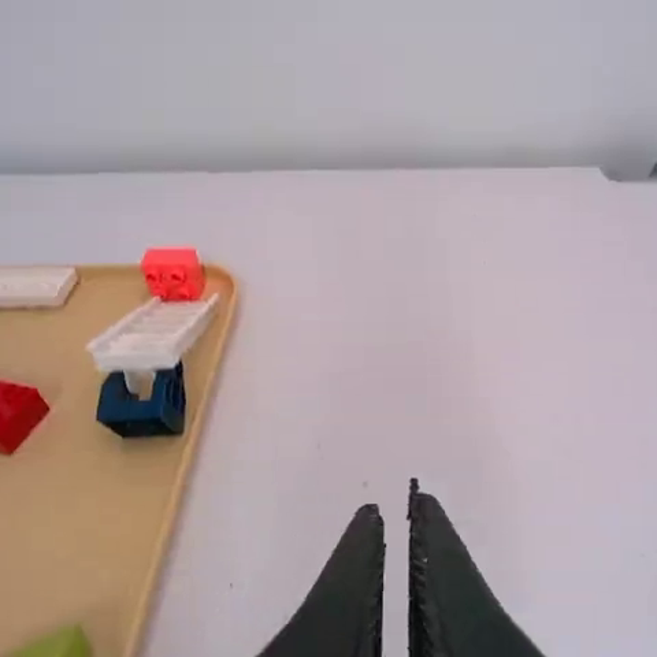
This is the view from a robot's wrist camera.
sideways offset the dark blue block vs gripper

That's 12.5 centimeters to the left.

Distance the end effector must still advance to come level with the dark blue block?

Roughly 15.1 centimeters ahead of the tips.

